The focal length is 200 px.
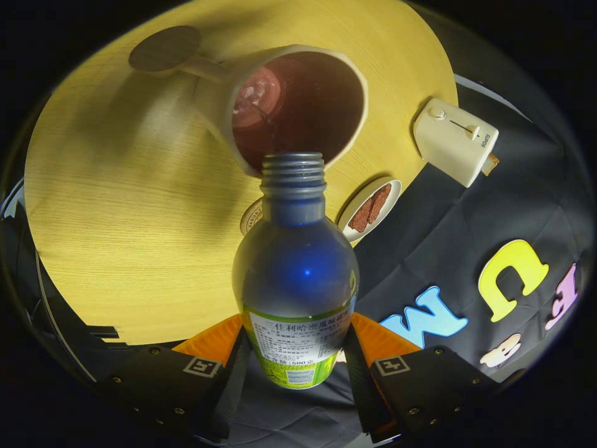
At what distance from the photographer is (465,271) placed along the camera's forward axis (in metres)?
0.526

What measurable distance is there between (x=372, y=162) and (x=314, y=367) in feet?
1.279

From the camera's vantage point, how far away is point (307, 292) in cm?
7.6

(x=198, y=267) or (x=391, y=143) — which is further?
(x=391, y=143)

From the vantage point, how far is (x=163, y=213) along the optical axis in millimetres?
194

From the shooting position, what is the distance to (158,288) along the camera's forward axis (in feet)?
0.826

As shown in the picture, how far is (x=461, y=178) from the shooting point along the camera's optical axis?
386mm

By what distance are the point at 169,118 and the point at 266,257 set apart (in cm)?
17.3

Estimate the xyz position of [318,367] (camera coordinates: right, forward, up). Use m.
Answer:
(0.012, 0.097, -0.103)

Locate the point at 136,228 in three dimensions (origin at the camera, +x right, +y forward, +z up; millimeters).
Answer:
(-187, 181, -4)

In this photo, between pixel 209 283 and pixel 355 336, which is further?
pixel 209 283

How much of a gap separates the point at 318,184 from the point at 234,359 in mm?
104

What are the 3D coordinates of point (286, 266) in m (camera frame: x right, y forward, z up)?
(-0.004, 0.077, -0.019)

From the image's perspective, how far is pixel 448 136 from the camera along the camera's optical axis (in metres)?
0.306

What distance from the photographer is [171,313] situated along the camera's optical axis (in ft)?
1.000

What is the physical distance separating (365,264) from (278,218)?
73.8 cm

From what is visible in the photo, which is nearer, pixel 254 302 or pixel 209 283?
pixel 254 302

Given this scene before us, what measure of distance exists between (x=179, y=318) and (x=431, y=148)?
71.3 centimetres

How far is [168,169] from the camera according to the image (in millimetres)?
168

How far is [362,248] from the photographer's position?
758 mm

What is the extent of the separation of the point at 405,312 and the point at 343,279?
2.528ft

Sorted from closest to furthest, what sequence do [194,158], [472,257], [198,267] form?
1. [194,158]
2. [198,267]
3. [472,257]

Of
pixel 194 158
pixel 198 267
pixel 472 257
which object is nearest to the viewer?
pixel 194 158
